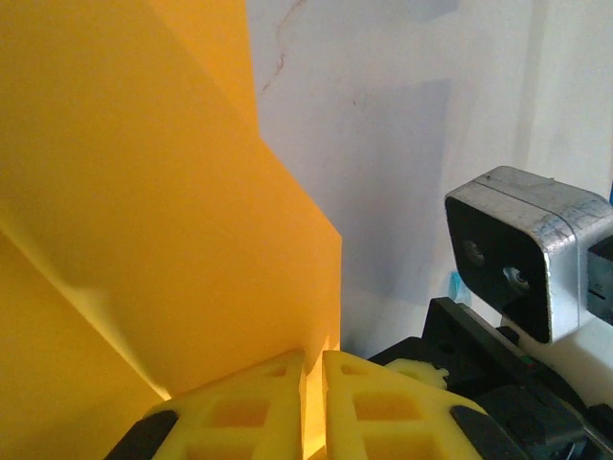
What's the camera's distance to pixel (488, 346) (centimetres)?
14cm, roughly.
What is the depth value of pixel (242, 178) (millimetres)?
About 87mm from the camera.
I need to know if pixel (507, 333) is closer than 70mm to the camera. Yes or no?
No
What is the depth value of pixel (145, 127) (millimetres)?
About 66mm from the camera.
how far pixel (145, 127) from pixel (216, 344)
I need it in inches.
It comes to 2in.
